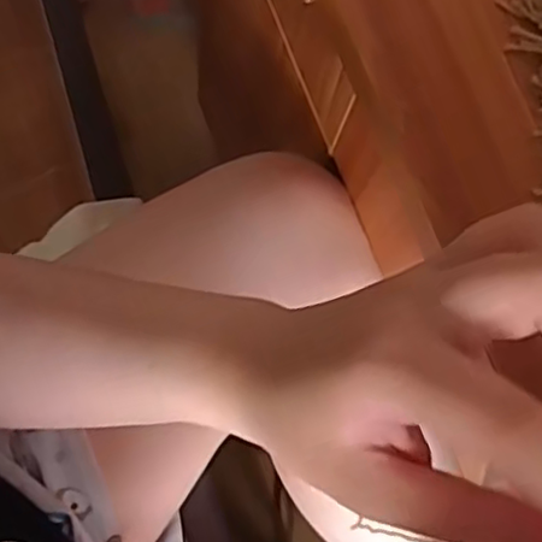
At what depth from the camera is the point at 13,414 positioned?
1.232 feet

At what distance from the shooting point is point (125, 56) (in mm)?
1117

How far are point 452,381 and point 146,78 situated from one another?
975 millimetres

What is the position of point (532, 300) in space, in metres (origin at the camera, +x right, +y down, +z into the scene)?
(0.066, 0.008, 0.201)

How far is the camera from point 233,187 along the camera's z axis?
54.1 centimetres

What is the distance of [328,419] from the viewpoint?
23.3 cm

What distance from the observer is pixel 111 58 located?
1130 mm

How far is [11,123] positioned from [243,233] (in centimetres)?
27.9

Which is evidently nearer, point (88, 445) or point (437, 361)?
point (437, 361)

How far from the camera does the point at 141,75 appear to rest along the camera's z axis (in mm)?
1103

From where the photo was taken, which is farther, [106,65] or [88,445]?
[106,65]

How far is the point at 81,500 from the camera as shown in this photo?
0.501 metres

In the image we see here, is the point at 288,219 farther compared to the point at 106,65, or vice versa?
the point at 106,65

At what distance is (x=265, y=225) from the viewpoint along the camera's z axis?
0.547 m

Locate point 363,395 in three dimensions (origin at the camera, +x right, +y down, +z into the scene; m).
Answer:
(0.026, 0.036, 0.221)

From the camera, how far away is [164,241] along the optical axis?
0.549 meters

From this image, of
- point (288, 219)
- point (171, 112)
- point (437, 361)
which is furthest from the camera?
point (171, 112)

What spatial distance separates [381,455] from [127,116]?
3.173 feet

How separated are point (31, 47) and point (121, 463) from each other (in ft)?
1.296

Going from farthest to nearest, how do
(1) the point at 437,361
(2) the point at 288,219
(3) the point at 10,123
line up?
(3) the point at 10,123
(2) the point at 288,219
(1) the point at 437,361

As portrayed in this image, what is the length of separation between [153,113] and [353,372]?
36.97 inches

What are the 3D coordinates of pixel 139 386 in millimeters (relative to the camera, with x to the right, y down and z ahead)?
(-54, 47, 304)

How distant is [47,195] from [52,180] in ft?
0.051
